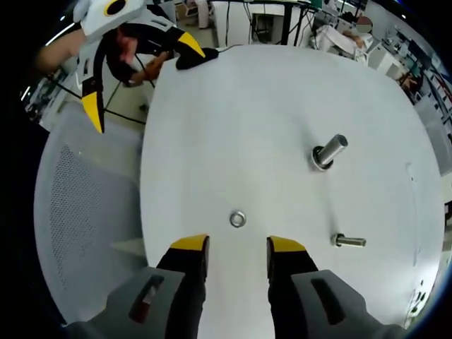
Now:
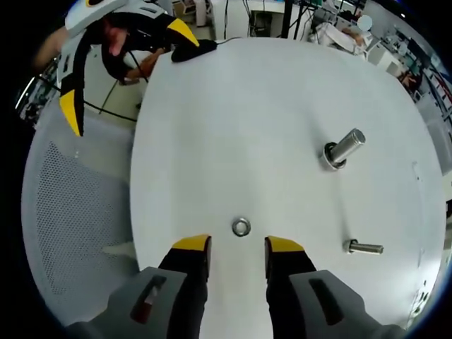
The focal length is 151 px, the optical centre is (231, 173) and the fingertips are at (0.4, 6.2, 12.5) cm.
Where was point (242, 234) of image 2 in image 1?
[238, 225]
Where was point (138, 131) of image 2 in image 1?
[146, 135]
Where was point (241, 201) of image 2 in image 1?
[238, 197]
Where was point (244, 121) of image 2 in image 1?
[241, 127]
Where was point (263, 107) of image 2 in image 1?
[259, 114]
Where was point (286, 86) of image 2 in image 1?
[281, 93]
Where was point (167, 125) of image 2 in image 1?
[174, 130]
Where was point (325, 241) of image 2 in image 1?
[313, 235]
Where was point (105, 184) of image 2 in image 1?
[116, 185]
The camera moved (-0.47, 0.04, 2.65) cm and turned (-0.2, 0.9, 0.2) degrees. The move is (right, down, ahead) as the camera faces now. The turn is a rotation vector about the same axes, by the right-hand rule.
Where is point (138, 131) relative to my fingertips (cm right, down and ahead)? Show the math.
Same point in image 1: (146, 135)
Lens distortion: too large to triangulate
Depth by eye ≈ 19.4 cm
Right of the camera ≈ -14.4 cm
Down from the camera ≈ -6.4 cm
Offset = (right, down, depth) − fingertips = (-14.4, -6.4, 19.4) − (0.4, 6.2, 12.5) = (-14.8, -12.6, 6.9) cm
If I closed now, would that point be between the fingertips? no
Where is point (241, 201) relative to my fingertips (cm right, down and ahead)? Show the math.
Same point in image 1: (238, 197)
Lens distortion: small
Without the rotation = (238, 197) rotated by (0.2, -0.9, -0.2) degrees = (236, 196)
Parallax in x = 236 − 241 = -5 px, too small to triangulate
Depth by eye ≈ 15.4 cm
Right of the camera = (x − centre x) × depth / focal length = (241 − 231) × 15.4 / 151 = 1.0 cm
Down from the camera = (y − centre y) × depth / focal length = (201 − 173) × 15.4 / 151 = 2.9 cm
Offset = (right, down, depth) − fingertips = (1.0, 2.9, 15.4) − (0.4, 6.2, 12.5) = (0.6, -3.3, 2.9) cm
If I closed now, would that point be between the fingertips? no
